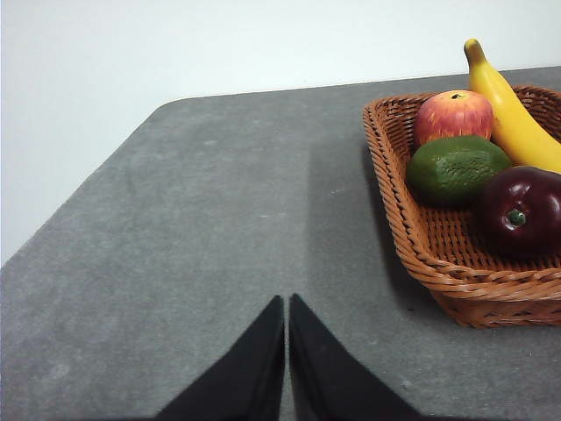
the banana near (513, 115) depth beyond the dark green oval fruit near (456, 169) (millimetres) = 54
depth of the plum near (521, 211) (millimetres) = 251
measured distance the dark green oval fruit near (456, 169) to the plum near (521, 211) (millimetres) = 67
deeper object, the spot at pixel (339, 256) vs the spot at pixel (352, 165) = spot at pixel (352, 165)
